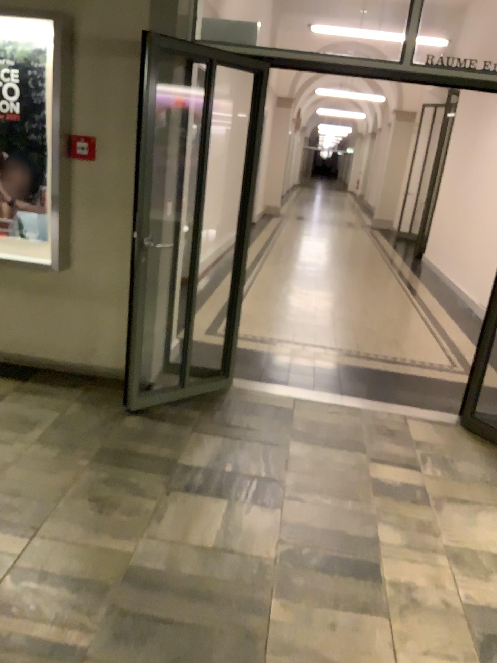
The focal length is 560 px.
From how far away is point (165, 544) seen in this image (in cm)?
235

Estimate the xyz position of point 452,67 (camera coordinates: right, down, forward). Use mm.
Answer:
(1201, -1501, 3250)

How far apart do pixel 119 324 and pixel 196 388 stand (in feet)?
2.22

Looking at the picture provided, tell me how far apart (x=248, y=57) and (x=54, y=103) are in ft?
3.87

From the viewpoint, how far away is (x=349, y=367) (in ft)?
14.9

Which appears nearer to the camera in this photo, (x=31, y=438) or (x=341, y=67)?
(x=31, y=438)

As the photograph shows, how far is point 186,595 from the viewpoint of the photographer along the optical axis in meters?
2.09

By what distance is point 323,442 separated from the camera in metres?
3.33

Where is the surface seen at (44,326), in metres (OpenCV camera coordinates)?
(-1.40, 0.01, 3.81)

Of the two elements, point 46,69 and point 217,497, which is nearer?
point 217,497

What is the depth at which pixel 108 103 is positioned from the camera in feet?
11.0

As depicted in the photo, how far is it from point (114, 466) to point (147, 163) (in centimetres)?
162

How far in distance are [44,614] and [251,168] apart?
2.65 m

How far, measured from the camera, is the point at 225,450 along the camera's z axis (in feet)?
10.2

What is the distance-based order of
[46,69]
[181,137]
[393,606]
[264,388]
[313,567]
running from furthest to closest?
1. [264,388]
2. [181,137]
3. [46,69]
4. [313,567]
5. [393,606]

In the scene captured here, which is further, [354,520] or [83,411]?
[83,411]

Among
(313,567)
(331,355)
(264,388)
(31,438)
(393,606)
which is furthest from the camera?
(331,355)

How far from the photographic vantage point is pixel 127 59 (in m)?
3.26

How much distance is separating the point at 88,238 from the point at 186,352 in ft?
3.17

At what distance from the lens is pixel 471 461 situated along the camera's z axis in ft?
10.9

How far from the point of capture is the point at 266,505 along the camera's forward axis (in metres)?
2.69

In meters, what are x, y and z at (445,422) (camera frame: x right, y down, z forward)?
(1.34, 0.66, 3.78)

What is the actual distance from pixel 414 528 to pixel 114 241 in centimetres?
242
